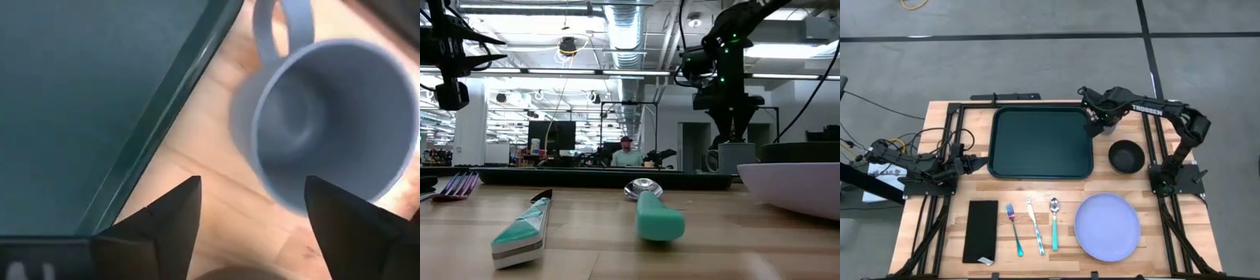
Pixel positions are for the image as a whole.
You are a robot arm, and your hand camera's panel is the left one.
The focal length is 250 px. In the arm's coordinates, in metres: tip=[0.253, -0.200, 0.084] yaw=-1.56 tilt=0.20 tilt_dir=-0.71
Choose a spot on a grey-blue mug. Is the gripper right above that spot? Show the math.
Grey-blue mug: at (330, 116)
Going straight down, the gripper lands at: (225, 139)
Error right in the image ~ 0.077 m
Error up in the image ~ 0.020 m
Image right, in the arm's axes = (cos(yaw), sin(yaw)) = (cos(-1.56), sin(-1.56)) = (0.011, -1.000)
Image up, in the arm's axes = (-sin(yaw), cos(yaw)) = (1.000, 0.011)
Move = error right * image right + error up * image up = 0.077 * (0.011, -1.000) + 0.020 * (1.000, 0.011) = (0.021, -0.077) m
Goal = tip + move = (0.253, -0.200) + (0.021, -0.077) = (0.274, -0.277) m
Distance to move = sqrt(0.021**2 + (-0.077)**2) = 0.080 m
Lined up (within 0.02 m)? 0.080 >= 0.02, so no
